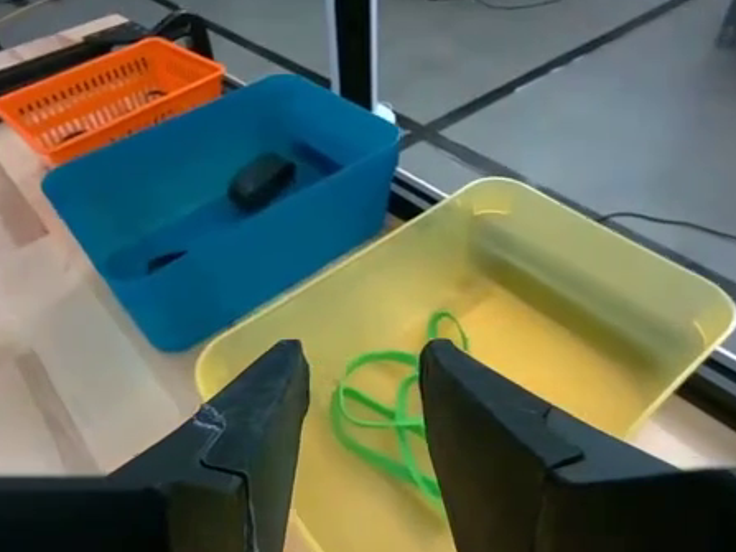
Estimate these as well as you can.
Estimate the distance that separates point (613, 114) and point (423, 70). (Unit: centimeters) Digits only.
79.5
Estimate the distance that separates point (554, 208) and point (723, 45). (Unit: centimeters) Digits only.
274.3
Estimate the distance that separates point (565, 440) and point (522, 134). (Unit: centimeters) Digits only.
204.4
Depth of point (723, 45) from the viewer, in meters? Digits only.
2.404
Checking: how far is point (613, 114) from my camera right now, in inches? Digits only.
80.6
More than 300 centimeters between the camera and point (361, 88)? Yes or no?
No.
